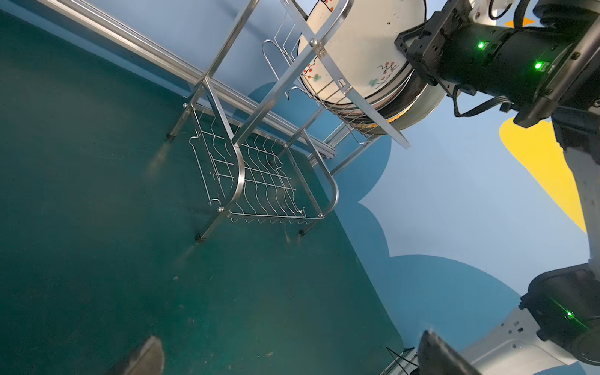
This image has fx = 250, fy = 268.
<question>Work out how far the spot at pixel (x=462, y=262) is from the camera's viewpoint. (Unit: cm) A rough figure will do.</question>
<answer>72</answer>
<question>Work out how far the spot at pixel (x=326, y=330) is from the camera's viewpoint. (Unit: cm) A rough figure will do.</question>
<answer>52</answer>
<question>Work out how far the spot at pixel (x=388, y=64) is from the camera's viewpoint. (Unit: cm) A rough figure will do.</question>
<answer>37</answer>
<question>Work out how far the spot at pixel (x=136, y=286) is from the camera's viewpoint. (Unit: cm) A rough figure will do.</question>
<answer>31</answer>
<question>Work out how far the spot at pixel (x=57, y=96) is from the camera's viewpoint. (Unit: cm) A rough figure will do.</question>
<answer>38</answer>
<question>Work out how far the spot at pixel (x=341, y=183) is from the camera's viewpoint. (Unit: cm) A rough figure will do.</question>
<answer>96</answer>
